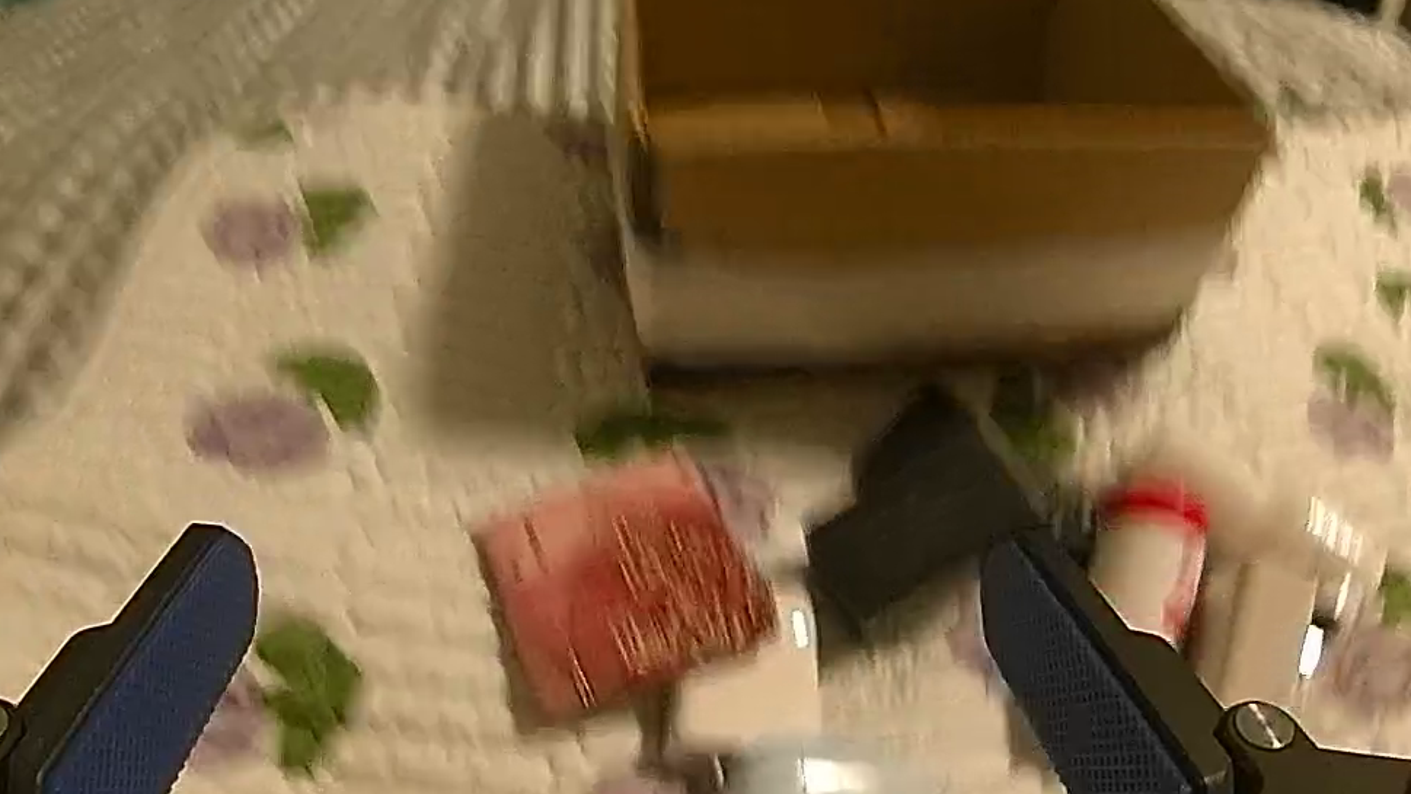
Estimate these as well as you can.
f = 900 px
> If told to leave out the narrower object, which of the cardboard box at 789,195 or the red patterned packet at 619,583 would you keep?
the cardboard box
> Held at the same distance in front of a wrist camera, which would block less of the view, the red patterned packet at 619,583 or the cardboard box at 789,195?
the red patterned packet
